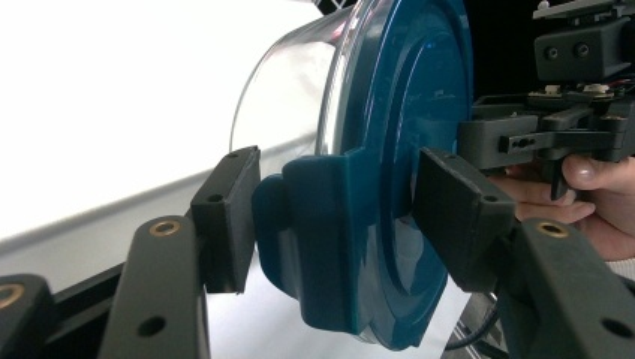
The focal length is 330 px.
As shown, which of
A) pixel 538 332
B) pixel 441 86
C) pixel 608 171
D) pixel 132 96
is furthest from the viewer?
pixel 132 96

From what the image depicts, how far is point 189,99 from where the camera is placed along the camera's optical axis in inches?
15.01

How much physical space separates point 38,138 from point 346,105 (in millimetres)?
328

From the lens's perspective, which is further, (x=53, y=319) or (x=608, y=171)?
(x=608, y=171)

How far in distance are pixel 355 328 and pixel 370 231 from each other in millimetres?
29

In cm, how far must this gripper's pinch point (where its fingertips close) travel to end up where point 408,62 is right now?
4.6

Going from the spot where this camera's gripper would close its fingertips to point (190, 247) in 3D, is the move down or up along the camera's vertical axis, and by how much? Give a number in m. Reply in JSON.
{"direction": "down", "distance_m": 0.019}

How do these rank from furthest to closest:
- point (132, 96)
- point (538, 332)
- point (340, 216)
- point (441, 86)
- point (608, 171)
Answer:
point (132, 96) > point (608, 171) > point (441, 86) > point (340, 216) > point (538, 332)

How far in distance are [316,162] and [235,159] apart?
0.104ft

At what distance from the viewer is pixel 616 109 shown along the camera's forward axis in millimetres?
163

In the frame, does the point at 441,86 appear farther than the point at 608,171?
No

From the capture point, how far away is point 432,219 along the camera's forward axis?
105 mm

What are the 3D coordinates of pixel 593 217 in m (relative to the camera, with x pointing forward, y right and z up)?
(0.246, 0.210, -0.029)

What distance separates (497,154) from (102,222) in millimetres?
331

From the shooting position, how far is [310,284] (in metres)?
0.095

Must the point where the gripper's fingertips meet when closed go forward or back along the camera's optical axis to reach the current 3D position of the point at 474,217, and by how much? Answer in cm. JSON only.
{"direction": "back", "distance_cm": 2.6}

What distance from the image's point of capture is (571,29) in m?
0.202

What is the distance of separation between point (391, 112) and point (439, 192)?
2.9 centimetres

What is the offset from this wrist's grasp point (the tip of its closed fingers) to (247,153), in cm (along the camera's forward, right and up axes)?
(0.1, -2.8, 0.4)

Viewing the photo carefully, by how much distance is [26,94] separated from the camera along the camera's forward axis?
0.966ft

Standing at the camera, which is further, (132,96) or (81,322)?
(132,96)

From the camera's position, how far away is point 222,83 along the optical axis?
0.411 meters

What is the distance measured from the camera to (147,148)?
34.6cm

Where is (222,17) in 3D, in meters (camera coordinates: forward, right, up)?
(0.434, -0.128, 0.219)

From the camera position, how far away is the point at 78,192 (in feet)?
0.990

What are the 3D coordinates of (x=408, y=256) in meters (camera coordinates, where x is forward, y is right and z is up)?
(0.134, 0.037, -0.032)

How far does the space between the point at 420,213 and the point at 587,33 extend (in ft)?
0.562
